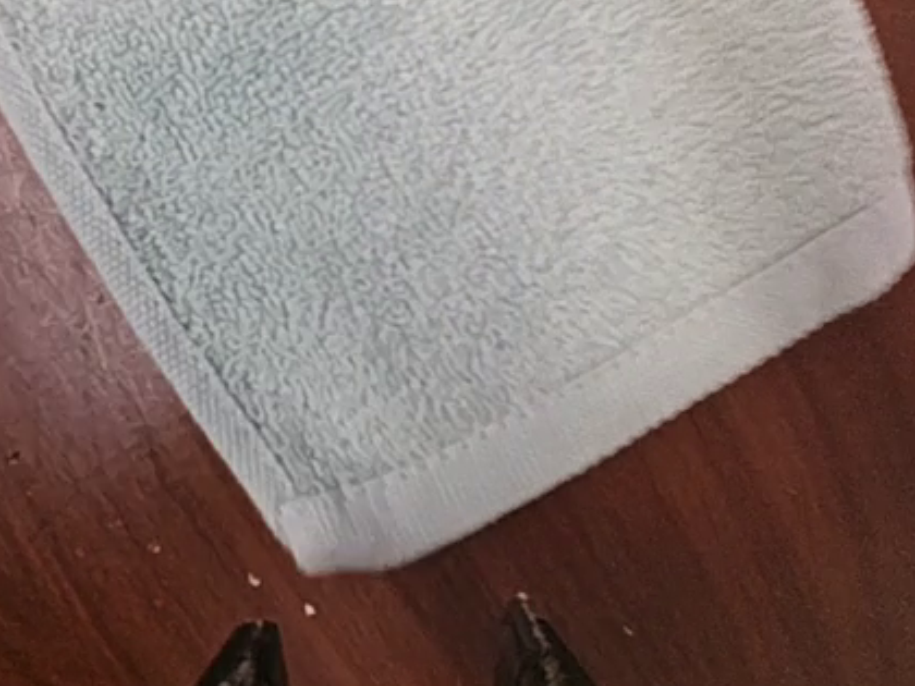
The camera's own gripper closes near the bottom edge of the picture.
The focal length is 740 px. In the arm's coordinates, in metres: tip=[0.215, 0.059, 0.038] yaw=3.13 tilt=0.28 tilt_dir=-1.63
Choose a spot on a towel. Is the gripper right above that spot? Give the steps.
Towel: pixel (441, 81)
Going straight down, the gripper lands at: (390, 555)
Error right in the image ~ 0.009 m
Error up in the image ~ 0.078 m
Image right, in the arm's axes = (cos(yaw), sin(yaw)) = (cos(3.13), sin(3.13)) = (-1.000, 0.012)
Image up, in the arm's axes = (-sin(yaw), cos(yaw)) = (-0.012, -1.000)
Move = error right * image right + error up * image up = 0.009 * (-1.000, 0.012) + 0.078 * (-0.012, -1.000) = (-0.010, -0.078) m
Target = tip + move = (0.215, 0.059) + (-0.010, -0.078) = (0.205, -0.019) m
Distance to move = sqrt((-0.010)**2 + (-0.078)**2) = 0.079 m
Lined up (within 0.02 m)? 0.079 >= 0.02, so no
